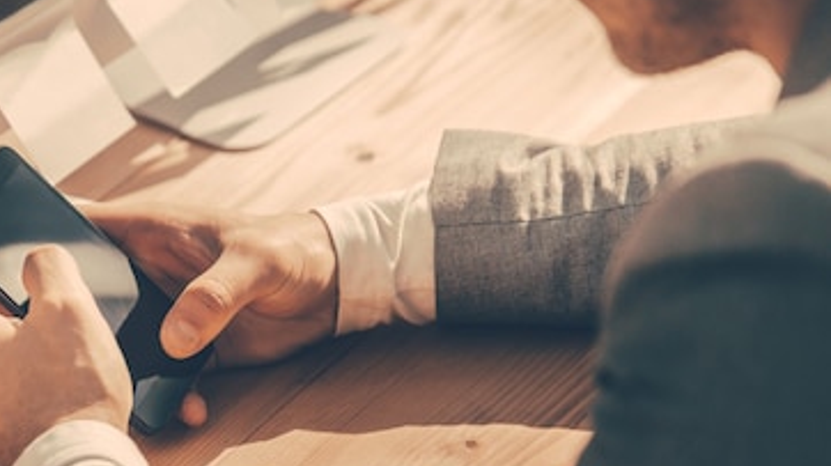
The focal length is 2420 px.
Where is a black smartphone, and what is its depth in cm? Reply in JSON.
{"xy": [106, 269], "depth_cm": 122.6}
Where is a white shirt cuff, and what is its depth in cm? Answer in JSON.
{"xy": [70, 457], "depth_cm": 111.0}
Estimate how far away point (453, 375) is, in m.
1.236
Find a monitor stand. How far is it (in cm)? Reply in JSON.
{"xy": [260, 79], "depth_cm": 148.7}
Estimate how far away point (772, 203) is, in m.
0.866
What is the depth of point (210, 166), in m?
1.408
